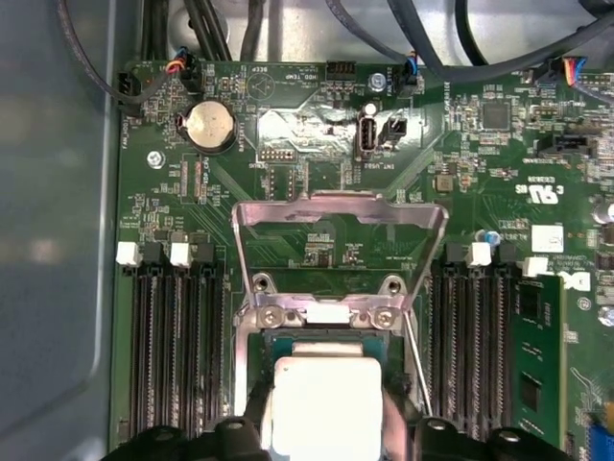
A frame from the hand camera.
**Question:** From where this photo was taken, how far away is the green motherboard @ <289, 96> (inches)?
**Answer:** Roughly 6.5 in

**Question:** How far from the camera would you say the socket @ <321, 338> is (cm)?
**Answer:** Roughly 15.3 cm

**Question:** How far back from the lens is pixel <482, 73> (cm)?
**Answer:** Roughly 15.5 cm

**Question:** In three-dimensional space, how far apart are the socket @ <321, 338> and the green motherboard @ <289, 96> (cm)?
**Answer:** Roughly 10.3 cm

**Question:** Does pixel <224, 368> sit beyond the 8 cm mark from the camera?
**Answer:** Yes

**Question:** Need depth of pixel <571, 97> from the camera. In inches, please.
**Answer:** Roughly 6.5 in

